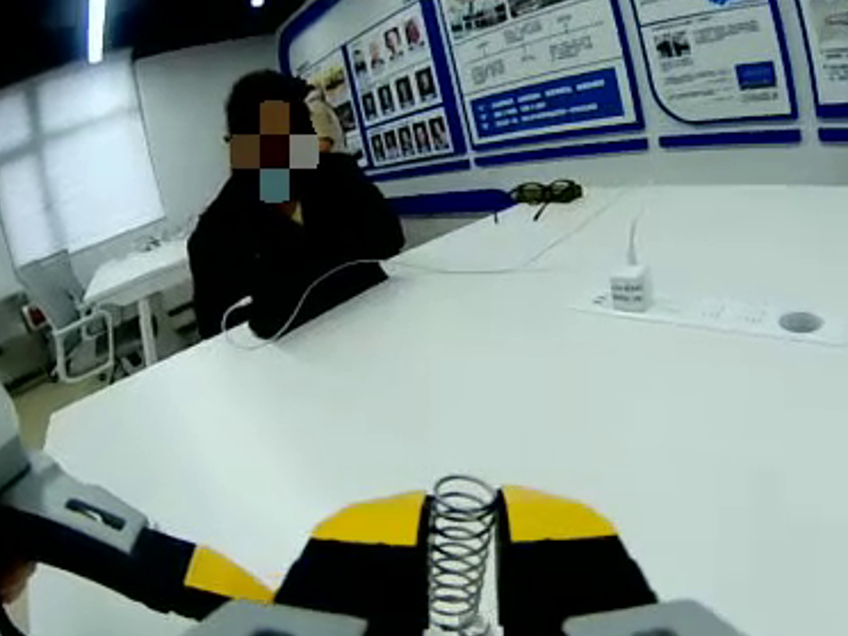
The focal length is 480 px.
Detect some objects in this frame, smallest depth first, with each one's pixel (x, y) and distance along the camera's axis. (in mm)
- white power strip: [726, 315], 396 mm
- white power adapter: [630, 286], 441 mm
- black sunglasses: [559, 190], 1032 mm

